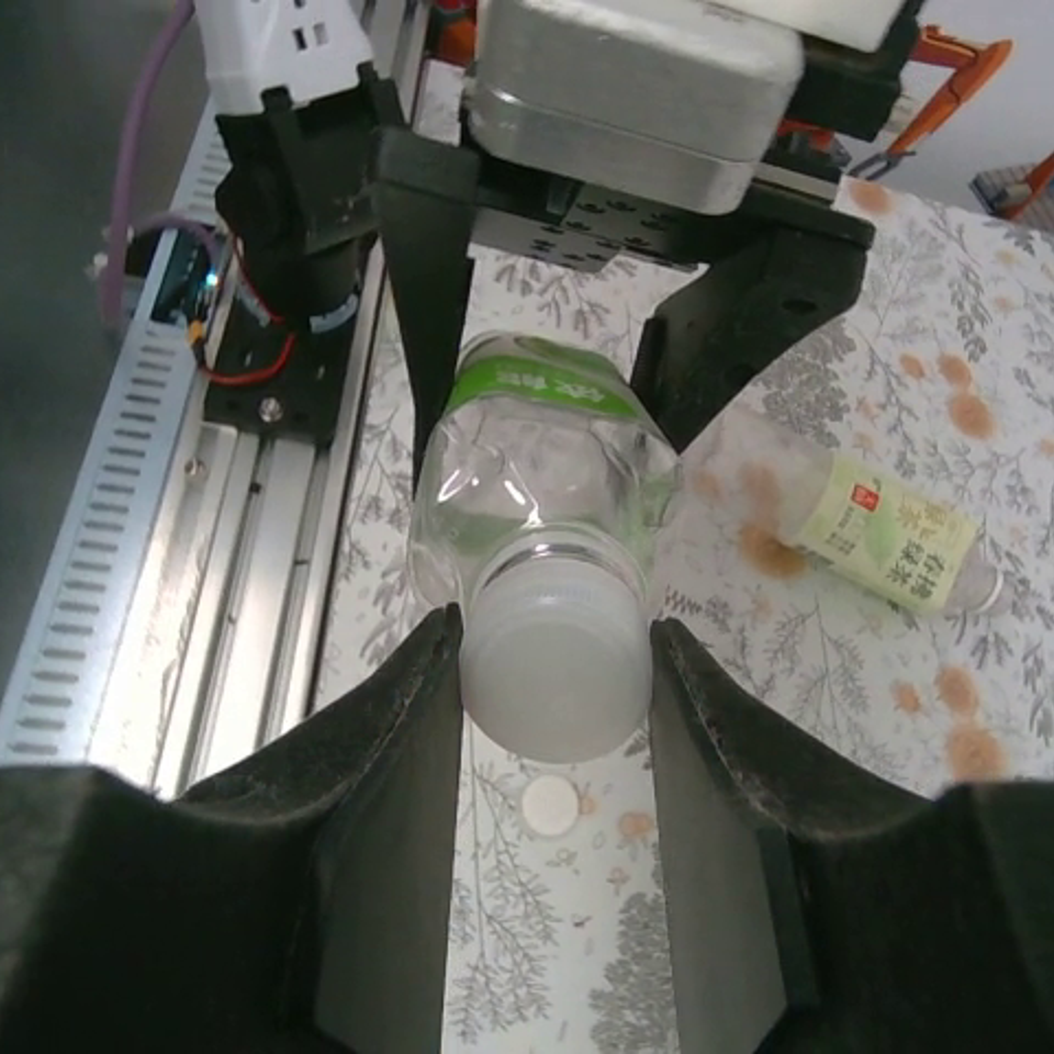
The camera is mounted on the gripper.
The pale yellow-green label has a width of 6.2 cm.
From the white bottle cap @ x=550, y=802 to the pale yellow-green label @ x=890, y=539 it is 24.5 cm.
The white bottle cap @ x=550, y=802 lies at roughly 42.8 cm from the camera.
